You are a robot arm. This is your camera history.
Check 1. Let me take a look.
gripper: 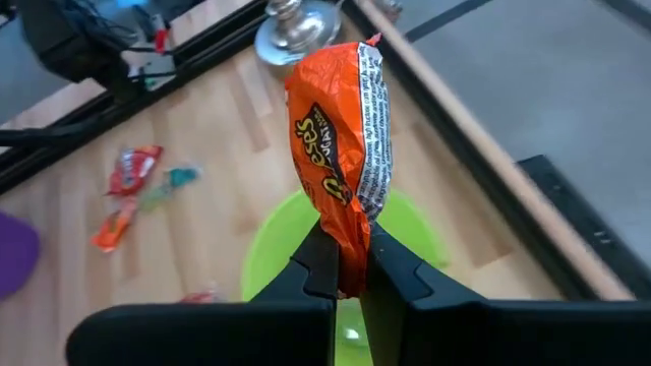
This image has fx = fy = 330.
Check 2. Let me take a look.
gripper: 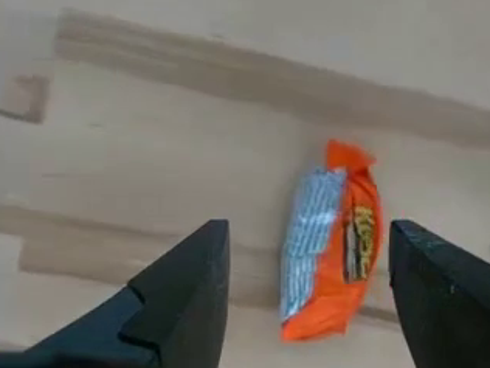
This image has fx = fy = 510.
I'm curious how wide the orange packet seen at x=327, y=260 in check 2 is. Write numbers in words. Thirty-seven millimetres
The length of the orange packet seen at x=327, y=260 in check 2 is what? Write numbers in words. Seventy-four millimetres
